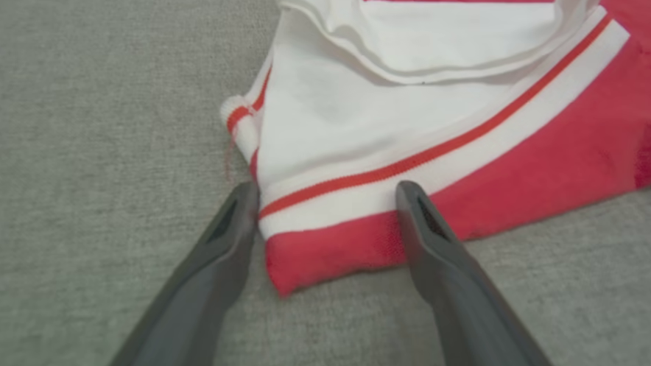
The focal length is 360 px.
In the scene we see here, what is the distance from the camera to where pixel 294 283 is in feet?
0.30

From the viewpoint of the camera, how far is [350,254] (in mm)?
97

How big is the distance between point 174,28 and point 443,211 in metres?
0.14

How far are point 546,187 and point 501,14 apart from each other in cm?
7.9

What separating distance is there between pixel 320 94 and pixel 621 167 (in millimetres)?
111

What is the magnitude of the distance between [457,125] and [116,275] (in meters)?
0.11

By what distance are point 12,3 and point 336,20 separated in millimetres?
174

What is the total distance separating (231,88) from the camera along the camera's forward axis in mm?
138

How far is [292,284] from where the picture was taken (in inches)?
3.62

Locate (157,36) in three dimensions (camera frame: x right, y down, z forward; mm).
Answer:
(-74, -65, 160)

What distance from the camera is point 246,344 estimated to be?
8.5 cm

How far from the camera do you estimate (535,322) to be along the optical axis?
0.304 ft

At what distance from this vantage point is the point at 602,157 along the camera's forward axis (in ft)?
0.40

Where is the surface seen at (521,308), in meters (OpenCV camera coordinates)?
(0.054, 0.035, 0.095)

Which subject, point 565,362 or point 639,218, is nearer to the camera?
point 565,362

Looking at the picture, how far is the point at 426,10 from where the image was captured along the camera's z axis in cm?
14.6

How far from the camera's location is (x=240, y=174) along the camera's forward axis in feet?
0.37

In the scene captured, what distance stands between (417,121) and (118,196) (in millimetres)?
97

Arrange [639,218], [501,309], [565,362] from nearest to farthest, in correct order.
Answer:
1. [501,309]
2. [565,362]
3. [639,218]

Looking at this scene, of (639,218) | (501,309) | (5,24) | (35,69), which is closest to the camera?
(501,309)

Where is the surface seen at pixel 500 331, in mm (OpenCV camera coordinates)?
(31, 27, 61)

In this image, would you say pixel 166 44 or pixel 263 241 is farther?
pixel 166 44
